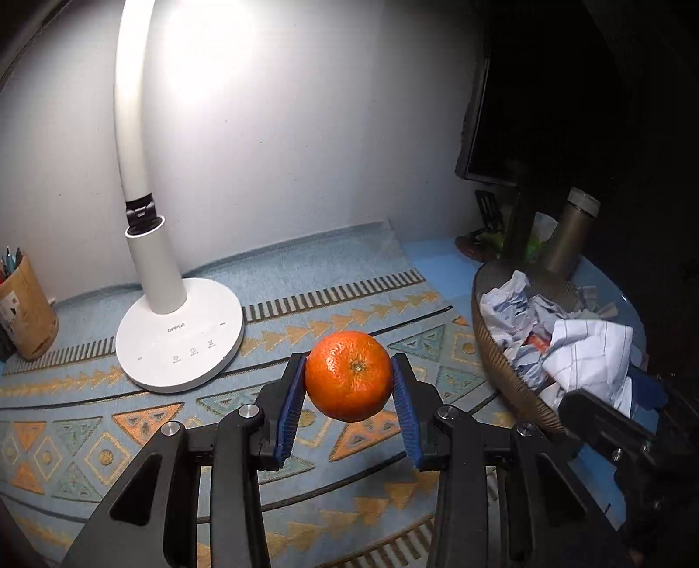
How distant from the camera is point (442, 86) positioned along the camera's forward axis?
30.0 cm

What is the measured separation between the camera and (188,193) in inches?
10.47

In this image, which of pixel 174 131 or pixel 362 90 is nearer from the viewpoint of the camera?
pixel 174 131

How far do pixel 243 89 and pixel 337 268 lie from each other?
0.27 m

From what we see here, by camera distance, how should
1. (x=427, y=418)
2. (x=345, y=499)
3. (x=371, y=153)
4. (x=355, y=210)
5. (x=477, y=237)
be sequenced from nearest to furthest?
(x=427, y=418) → (x=345, y=499) → (x=371, y=153) → (x=355, y=210) → (x=477, y=237)

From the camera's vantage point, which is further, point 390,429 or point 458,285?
point 458,285

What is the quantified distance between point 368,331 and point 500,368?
15.0 centimetres

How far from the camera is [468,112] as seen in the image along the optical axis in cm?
25.2

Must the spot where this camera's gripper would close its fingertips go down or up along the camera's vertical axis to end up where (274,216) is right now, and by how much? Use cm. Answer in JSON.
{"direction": "up", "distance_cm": 13.4}

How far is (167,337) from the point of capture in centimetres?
23.2

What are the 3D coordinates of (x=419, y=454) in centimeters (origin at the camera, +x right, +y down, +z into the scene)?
(2.1, 4.7, 6.5)

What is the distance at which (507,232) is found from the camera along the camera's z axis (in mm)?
382

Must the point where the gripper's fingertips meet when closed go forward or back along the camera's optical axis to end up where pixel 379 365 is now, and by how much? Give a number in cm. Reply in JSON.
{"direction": "back", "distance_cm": 2.4}

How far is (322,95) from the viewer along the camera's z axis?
0.26 meters

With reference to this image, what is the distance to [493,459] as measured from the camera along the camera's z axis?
5.9cm

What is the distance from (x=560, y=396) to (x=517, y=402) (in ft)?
0.17

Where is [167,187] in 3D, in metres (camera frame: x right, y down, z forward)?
(-0.209, -0.122, 0.247)

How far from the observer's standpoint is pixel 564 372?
0.548 ft

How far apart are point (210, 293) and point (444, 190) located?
40.9 cm

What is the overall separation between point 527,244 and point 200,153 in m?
0.54

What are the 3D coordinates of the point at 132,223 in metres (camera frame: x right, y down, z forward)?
(-0.204, -0.065, 0.190)

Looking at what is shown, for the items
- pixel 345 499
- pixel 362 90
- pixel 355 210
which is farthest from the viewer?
pixel 355 210

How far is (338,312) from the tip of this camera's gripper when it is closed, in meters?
0.19

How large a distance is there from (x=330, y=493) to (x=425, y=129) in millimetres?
459

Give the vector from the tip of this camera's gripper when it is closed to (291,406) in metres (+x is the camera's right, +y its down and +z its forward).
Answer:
(-0.019, 0.006, -0.042)

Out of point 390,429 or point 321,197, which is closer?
point 390,429

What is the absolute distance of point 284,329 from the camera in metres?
0.29
